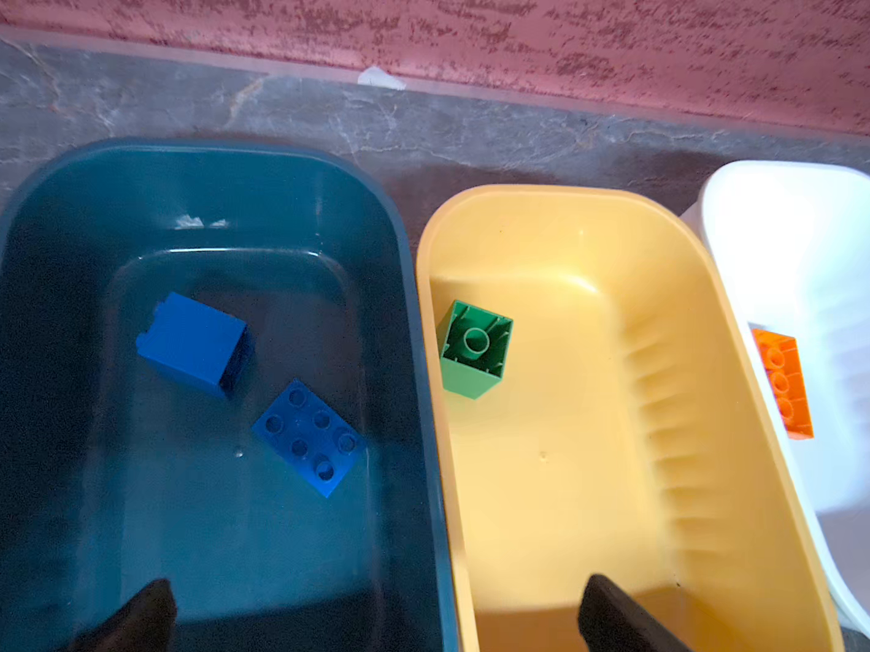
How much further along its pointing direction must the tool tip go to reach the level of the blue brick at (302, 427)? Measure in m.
About 0.105 m
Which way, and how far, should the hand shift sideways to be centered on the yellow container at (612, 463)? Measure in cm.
14.1 cm right
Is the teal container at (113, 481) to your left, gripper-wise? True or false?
True
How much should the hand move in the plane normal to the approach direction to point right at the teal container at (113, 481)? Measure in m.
0.123 m left, 0.046 m down
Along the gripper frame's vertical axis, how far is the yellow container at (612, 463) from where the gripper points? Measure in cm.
7.0 cm down
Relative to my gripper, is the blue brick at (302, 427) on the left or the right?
Left
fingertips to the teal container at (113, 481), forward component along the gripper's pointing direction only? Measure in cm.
About 9.2 cm
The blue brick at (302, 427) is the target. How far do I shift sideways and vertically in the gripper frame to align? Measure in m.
0.034 m left, 0.027 m down
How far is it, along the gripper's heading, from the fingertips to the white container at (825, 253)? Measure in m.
About 0.227 m
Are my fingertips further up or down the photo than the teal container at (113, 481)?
Down
